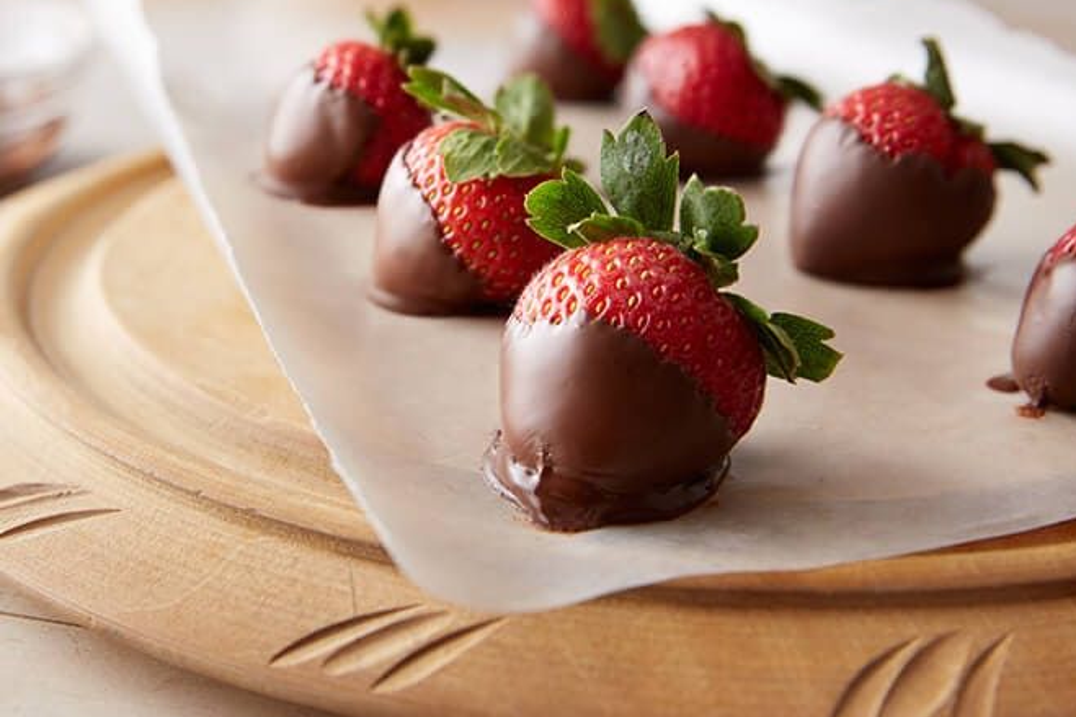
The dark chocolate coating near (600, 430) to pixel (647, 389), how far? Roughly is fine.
1 cm
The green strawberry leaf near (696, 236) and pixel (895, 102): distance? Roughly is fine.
12 cm
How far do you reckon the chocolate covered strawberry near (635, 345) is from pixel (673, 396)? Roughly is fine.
1 cm
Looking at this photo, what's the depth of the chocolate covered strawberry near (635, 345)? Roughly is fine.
40 cm
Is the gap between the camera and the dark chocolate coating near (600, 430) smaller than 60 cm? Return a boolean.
true
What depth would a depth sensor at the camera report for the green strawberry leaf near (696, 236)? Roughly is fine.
41 cm
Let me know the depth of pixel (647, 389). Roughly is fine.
40 cm
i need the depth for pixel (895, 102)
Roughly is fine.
52 cm
